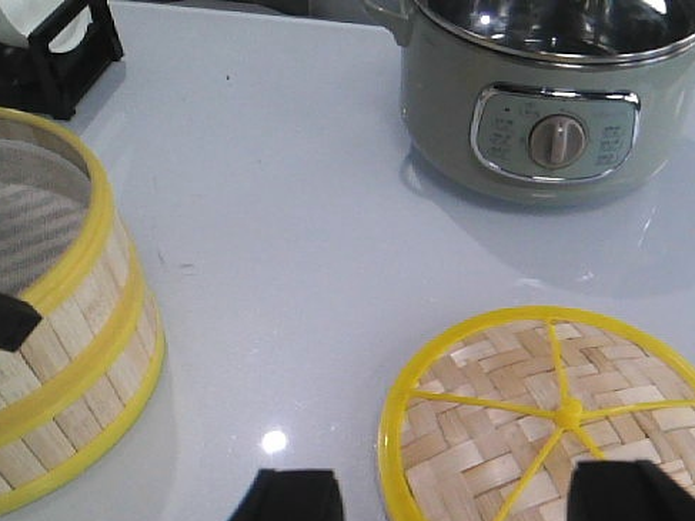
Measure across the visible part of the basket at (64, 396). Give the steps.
Actual size ≈ 19.4 cm
Edge pixels: (75, 137), (75, 476)
Apparent size = 476 − 137 = 339 px
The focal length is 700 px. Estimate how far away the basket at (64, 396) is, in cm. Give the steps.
Distance from the camera = focal length × actual size ÷ apparent size = 700 × 19.4 ÷ 339 = 40.1 cm
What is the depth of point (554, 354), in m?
0.447
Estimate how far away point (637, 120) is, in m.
0.503
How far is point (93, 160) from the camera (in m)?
0.398
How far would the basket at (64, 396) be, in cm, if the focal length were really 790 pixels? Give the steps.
Distance from the camera = focal length × actual size ÷ apparent size = 790 × 19.4 ÷ 339 = 45.2 cm
